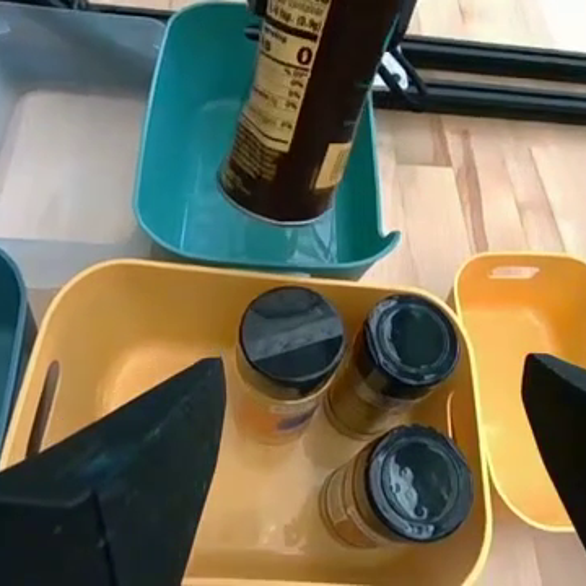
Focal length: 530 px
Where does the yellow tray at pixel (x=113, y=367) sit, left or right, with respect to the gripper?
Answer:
left
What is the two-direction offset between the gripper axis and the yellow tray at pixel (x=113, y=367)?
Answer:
130 millimeters to the left, 89 millimeters down
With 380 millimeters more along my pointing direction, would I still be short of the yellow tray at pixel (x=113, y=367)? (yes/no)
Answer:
No
